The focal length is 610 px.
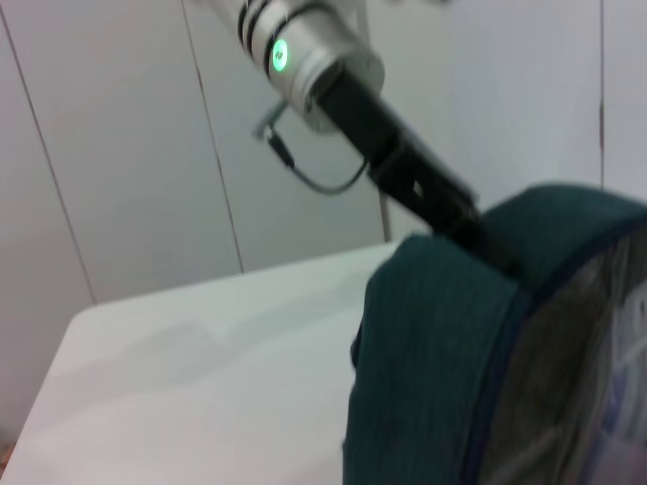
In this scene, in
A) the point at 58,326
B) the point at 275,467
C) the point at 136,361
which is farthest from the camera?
the point at 58,326

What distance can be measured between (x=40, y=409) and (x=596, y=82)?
604mm

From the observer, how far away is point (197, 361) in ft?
1.966

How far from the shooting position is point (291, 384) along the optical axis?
1.775ft

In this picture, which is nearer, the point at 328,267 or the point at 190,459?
the point at 190,459

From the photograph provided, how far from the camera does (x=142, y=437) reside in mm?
501

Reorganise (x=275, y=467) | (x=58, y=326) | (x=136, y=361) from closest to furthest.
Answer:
(x=275, y=467) < (x=136, y=361) < (x=58, y=326)

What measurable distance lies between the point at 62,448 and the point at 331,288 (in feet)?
1.055

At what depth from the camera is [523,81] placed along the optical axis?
70.9cm

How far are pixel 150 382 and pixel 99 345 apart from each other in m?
0.117

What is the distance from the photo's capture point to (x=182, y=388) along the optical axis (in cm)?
55.9

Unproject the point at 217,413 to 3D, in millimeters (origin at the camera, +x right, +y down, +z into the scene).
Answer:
(-94, 142, 515)

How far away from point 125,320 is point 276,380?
0.797ft

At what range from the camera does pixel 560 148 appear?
2.221ft

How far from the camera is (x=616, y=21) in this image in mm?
550

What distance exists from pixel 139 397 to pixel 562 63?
20.86 inches

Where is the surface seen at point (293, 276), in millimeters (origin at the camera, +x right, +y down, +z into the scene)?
(-45, 40, 751)

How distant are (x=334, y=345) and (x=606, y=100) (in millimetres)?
349

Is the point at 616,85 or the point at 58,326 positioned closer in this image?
the point at 616,85

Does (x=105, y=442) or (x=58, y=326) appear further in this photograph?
(x=58, y=326)

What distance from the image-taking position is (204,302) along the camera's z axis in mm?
715

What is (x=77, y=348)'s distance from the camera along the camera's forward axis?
66.3 centimetres

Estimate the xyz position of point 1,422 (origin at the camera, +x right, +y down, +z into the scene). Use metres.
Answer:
(-0.896, 0.488, 1.682)
